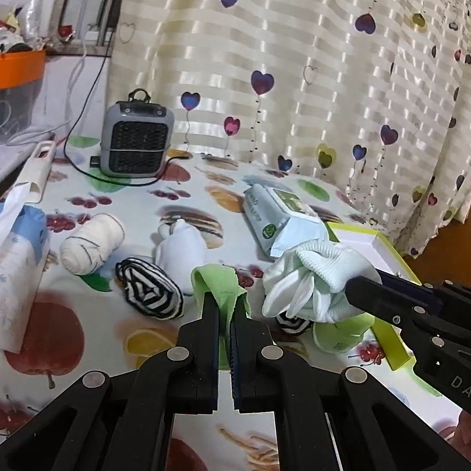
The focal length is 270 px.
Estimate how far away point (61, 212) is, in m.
0.335
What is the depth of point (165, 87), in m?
0.561
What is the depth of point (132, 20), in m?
0.427
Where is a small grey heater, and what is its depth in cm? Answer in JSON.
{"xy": [136, 136], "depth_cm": 40.3}
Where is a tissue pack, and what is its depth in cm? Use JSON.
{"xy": [282, 221], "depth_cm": 36.2}
